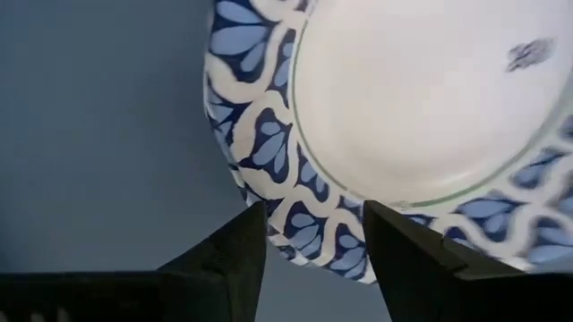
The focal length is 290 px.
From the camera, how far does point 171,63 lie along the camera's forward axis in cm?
12.1

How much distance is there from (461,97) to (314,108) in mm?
66

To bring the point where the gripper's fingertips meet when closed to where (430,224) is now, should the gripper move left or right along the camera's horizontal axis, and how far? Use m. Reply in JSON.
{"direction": "right", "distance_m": 0.050}

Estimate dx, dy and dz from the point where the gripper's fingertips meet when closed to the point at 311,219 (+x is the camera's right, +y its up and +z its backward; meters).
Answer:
(-0.001, -0.003, -0.004)

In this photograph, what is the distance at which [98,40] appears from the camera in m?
0.112

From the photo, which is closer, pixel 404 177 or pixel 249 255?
pixel 249 255

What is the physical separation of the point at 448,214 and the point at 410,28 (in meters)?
0.078

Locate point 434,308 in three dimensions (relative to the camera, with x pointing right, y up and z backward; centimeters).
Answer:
(3.2, -3.2, -6.3)

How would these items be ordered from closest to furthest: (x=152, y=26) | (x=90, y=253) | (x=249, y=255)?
(x=249, y=255), (x=152, y=26), (x=90, y=253)

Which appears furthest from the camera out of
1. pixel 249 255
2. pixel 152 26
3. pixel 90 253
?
pixel 90 253

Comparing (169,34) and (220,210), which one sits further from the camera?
(220,210)

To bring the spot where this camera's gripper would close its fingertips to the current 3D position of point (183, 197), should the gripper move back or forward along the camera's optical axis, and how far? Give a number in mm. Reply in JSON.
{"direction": "forward", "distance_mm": 41}

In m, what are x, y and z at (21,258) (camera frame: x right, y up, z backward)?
(-0.138, -0.049, -0.149)

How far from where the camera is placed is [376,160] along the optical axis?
0.128 meters

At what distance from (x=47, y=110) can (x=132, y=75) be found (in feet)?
0.126

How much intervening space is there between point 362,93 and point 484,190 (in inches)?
2.77

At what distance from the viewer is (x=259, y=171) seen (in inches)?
3.92

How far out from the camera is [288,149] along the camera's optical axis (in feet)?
0.352

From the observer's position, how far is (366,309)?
8.93 inches

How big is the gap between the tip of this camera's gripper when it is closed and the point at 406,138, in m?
0.054

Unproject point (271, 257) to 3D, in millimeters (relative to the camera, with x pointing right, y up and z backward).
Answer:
(-11, -59, -182)

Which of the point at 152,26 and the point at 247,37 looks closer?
the point at 247,37

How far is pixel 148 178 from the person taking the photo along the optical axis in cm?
14.2

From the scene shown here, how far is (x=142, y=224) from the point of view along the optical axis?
15.3 cm

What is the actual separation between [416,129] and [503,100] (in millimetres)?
39

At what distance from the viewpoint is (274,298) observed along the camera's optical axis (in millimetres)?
201

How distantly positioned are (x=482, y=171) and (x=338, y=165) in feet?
0.216
